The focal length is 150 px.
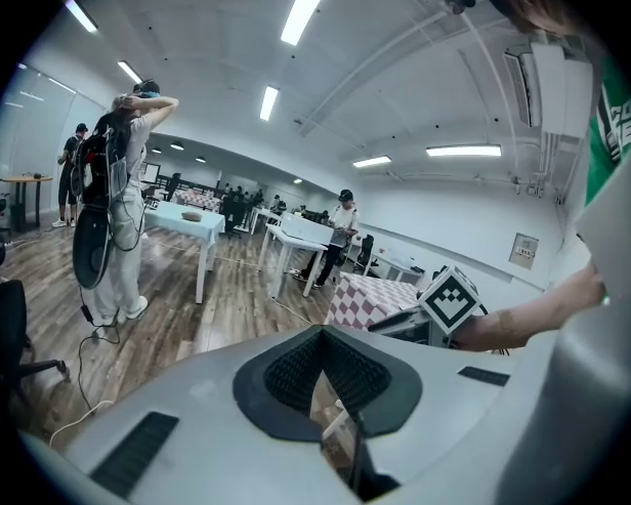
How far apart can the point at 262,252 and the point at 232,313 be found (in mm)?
1171

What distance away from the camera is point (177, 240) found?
86.86 inches

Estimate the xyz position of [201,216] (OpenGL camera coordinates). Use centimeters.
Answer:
(-98.3, 30.6, -114.8)

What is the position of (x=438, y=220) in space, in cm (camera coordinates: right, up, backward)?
(283.4, 72.9, -295.3)

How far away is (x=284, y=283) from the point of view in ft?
7.538

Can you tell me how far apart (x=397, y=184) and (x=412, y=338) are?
5.015m

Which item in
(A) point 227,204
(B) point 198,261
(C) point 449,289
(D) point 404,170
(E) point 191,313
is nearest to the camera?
(C) point 449,289

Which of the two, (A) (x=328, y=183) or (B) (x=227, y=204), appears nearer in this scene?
(B) (x=227, y=204)

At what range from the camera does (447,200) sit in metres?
2.803

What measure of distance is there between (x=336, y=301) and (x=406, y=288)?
73.1 cm

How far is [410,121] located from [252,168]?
4649 millimetres

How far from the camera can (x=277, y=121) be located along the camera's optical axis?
3508 millimetres

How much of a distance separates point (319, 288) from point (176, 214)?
6.994 feet

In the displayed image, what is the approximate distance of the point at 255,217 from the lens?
4.297m

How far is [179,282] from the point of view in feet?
4.469

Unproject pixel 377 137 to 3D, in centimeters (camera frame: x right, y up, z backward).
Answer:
(144.8, 271.6, -300.3)

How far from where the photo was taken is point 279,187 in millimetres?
5189

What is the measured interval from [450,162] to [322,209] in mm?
4439

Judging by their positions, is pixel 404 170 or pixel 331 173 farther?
pixel 331 173

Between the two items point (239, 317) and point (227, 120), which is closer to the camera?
point (239, 317)

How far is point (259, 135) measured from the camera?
3536 mm

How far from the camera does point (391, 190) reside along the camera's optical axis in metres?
4.277

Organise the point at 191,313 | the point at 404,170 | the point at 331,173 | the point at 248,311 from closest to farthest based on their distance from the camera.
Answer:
the point at 191,313
the point at 248,311
the point at 404,170
the point at 331,173
